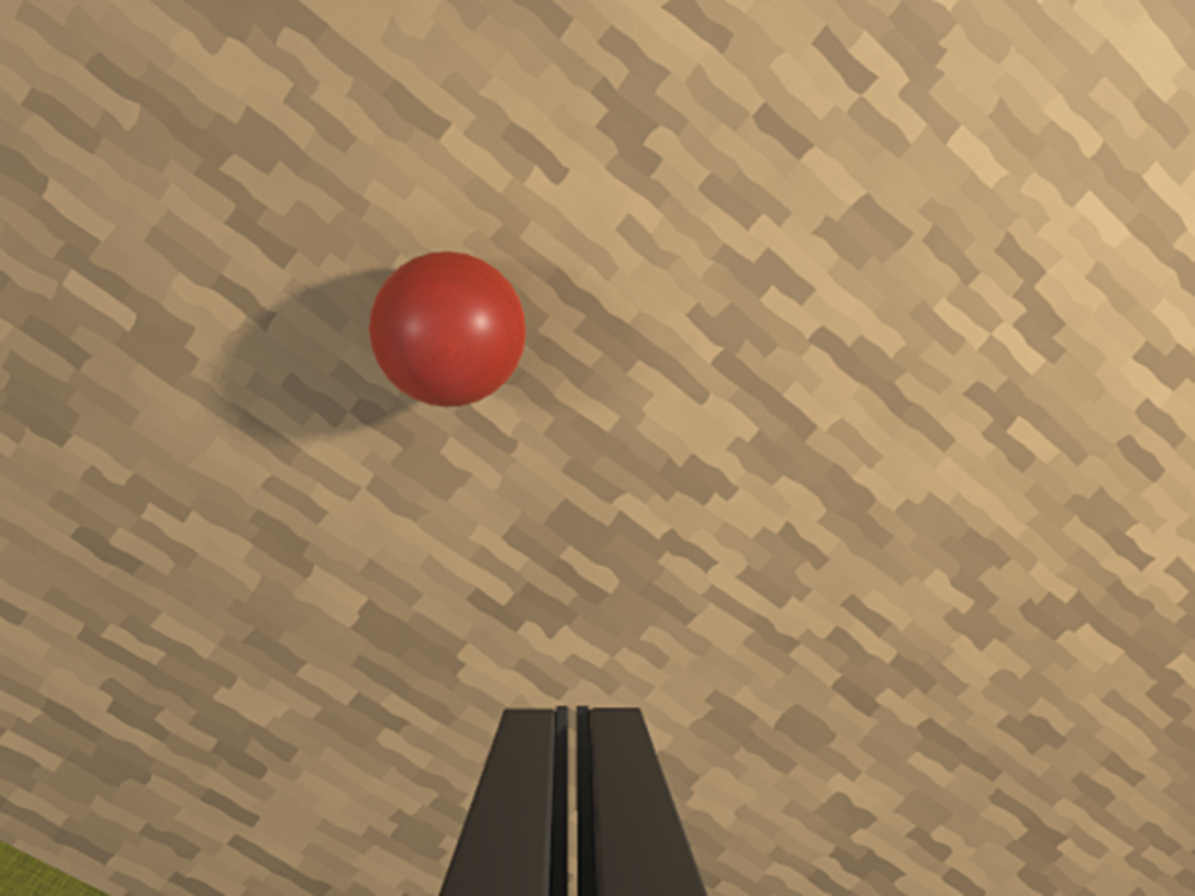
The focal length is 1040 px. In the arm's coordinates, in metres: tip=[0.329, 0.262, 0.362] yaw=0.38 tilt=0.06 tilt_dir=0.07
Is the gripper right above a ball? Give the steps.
Ball: at (447, 329)
Where the gripper would land: (525, 245)
Offset right in the picture ≈ -0.027 m
Offset up in the picture ≈ -0.018 m
Picture right, in the arm's axes = (cos(yaw), sin(yaw)) = (cos(0.38), sin(0.38)) = (0.929, 0.371)
Picture up, in the arm's axes = (-sin(yaw), cos(yaw)) = (-0.371, 0.929)
Move = offset right × picture right + offset up × picture up = -0.027 × (0.929, 0.371) + (-0.018) × (-0.371, 0.929) = (-0.018, -0.027) m
Target = tip + move = (0.329, 0.262) + (-0.018, -0.027) = (0.311, 0.235) m
Distance to move = √((-0.018)² + (-0.027)²) = 0.032 m
Lined up (within 0.02 m)? 0.032 ≥ 0.02, so no
